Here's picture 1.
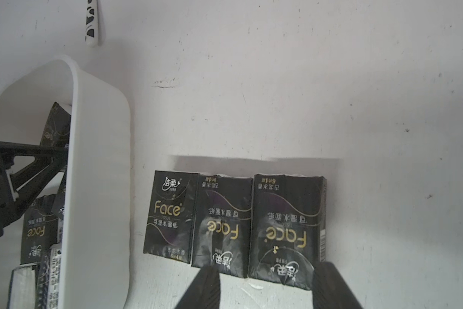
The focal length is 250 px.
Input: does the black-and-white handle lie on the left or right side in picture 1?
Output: left
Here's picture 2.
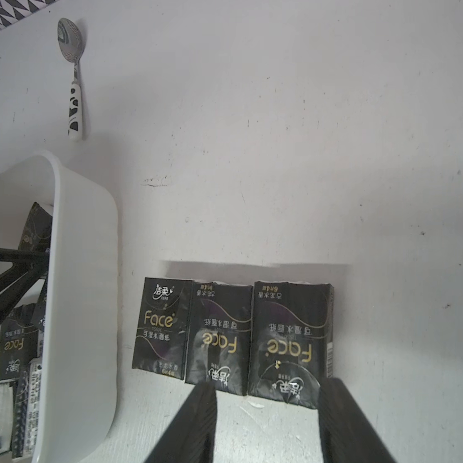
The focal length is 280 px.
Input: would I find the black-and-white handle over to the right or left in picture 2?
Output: left
